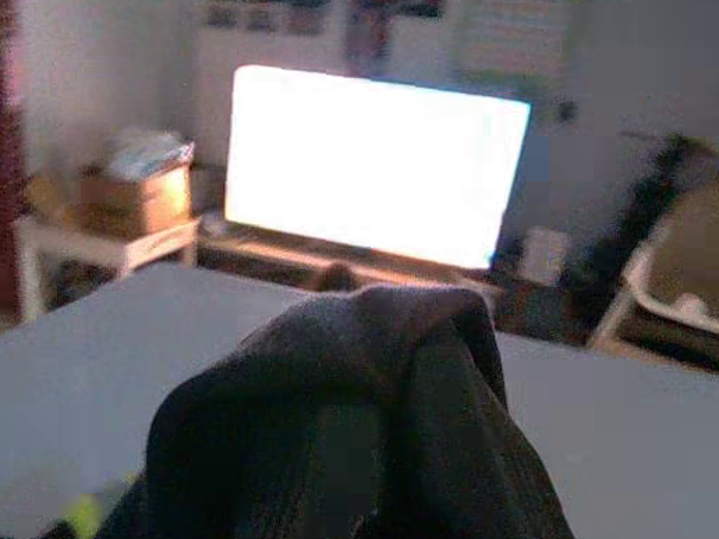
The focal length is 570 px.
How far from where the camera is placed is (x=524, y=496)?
6.1 centimetres

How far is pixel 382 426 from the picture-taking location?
6.6 centimetres

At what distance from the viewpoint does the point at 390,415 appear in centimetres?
6.9

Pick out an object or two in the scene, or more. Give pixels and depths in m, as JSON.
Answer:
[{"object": "dark cloth", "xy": [354, 417], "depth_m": 0.065}]

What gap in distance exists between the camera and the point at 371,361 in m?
0.07

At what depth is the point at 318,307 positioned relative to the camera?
0.285ft

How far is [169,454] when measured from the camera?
69mm

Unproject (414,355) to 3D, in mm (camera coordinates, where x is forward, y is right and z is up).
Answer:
(76, 7, -12)

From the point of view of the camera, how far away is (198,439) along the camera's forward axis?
6.9 centimetres

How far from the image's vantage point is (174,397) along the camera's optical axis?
0.237 feet

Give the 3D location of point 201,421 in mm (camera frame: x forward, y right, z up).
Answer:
(69, -20, -19)

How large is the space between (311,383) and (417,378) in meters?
0.01
